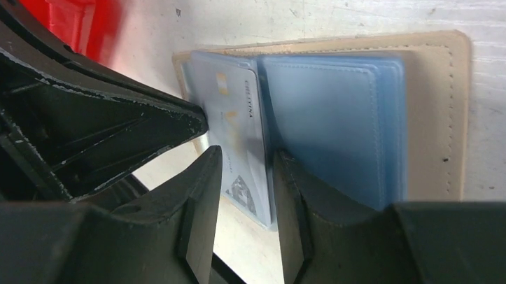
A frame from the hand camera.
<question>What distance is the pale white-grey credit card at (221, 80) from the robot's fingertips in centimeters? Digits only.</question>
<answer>3.9</answer>
